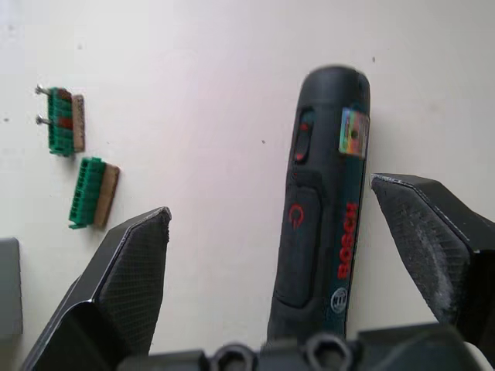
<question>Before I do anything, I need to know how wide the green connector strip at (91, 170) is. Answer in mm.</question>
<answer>About 16 millimetres across.</answer>
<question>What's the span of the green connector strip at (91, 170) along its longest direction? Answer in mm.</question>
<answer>About 50 millimetres.</answer>
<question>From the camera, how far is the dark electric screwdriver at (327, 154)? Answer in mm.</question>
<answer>Approximately 138 millimetres.</answer>
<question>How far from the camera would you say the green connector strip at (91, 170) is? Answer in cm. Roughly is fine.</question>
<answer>About 21 centimetres.</answer>
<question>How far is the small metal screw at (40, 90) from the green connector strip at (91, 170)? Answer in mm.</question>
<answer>Straight line: 80 millimetres.</answer>
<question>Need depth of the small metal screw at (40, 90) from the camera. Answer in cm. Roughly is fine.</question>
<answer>It's 23 centimetres away.</answer>
